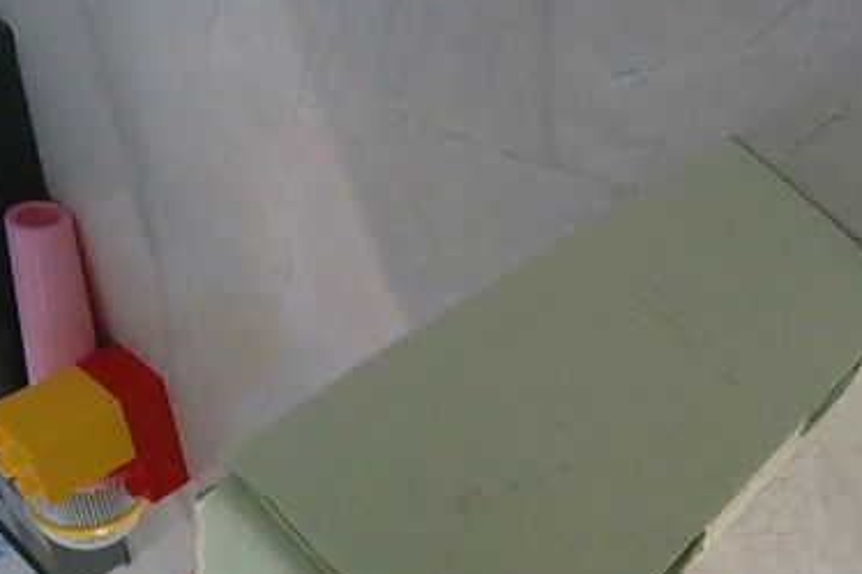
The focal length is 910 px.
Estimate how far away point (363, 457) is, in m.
0.094
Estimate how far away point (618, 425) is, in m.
0.107
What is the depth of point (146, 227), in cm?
30.3
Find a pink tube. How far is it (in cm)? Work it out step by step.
Position in the image: (58, 335)
Edges: (36, 201), (63, 367)
Size in the image = √((63 - 36)² + (367 - 201)²) = 168 px
Physical size ≈ 6.7 cm
Distance = focal length × physical size / size in the image = 910 × 6.7 / 168 = 36.3 cm
